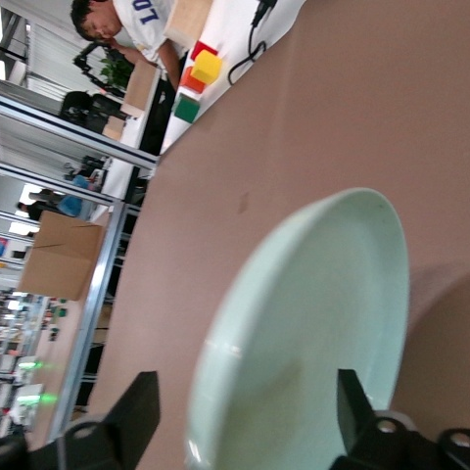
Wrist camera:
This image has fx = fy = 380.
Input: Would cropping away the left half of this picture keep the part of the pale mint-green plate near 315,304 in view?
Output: yes
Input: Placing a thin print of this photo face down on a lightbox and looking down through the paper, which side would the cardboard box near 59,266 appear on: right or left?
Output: right
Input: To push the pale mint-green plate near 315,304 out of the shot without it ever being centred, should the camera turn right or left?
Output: left
